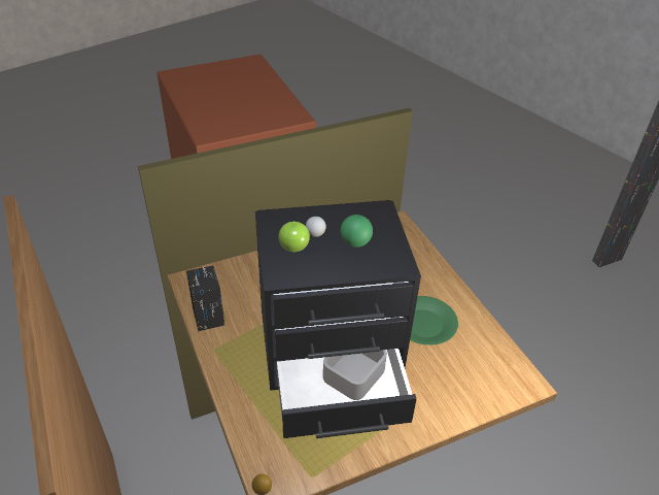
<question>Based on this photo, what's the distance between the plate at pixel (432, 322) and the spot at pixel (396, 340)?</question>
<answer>0.8 feet.</answer>
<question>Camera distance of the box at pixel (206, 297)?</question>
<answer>4.9 feet.</answer>
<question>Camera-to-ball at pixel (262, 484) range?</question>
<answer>4.1 feet.</answer>
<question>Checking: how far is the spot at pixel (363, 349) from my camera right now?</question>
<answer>4.4 feet.</answer>
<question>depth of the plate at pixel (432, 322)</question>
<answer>5.3 feet.</answer>
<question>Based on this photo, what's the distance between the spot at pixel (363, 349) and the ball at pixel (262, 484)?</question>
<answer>1.1 feet.</answer>
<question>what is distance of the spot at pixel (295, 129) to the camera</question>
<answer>7.5 feet.</answer>
